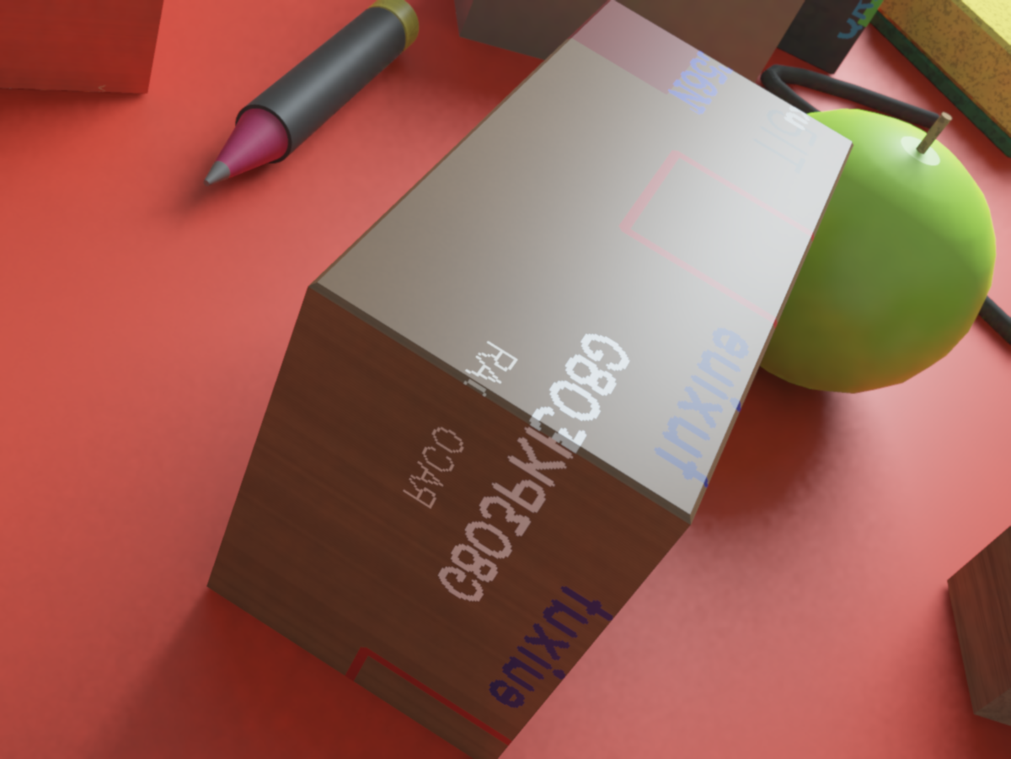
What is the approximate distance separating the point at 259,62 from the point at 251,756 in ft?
0.65

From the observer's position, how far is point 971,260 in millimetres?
267

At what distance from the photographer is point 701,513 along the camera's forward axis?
26.3 cm

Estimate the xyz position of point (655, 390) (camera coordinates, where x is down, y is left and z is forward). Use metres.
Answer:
(0.001, -0.021, 0.164)

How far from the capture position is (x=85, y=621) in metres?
0.19

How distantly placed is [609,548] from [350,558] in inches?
1.83

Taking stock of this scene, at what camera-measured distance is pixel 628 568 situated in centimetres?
15.9

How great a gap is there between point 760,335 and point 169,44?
0.20 meters

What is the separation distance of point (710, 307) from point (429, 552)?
0.190 ft

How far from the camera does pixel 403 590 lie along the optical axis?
0.18m

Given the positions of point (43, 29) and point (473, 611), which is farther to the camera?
point (43, 29)

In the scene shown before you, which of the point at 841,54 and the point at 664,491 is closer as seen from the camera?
the point at 664,491

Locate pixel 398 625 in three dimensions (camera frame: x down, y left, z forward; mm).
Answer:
(40, 17, 188)

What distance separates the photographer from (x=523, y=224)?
178 millimetres

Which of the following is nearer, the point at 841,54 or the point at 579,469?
the point at 579,469

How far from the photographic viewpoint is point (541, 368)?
0.519ft

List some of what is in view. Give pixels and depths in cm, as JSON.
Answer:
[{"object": "marker", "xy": [315, 88], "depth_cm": 29.1}]

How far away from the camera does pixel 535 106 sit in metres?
0.20
